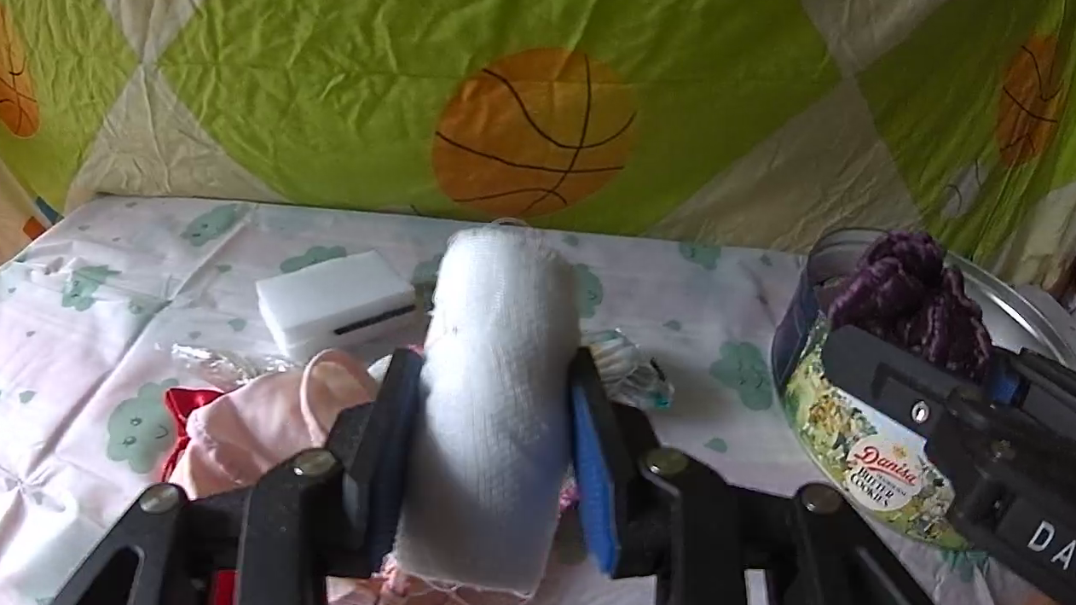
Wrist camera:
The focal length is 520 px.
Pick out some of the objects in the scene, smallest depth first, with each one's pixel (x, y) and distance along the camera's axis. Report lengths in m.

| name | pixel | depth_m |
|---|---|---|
| pink fabric | [236, 438] | 0.176 |
| clear plastic bag | [628, 376] | 0.245 |
| white plastic box | [349, 301] | 0.289 |

